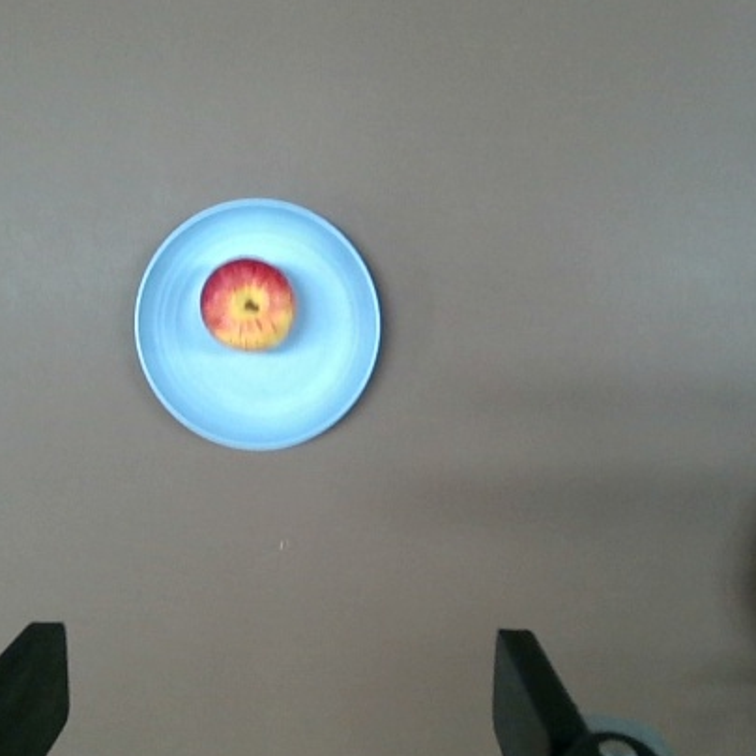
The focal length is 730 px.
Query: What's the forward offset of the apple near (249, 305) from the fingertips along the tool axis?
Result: about 39cm
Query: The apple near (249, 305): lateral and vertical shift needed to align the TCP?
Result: 5cm left and 10cm up
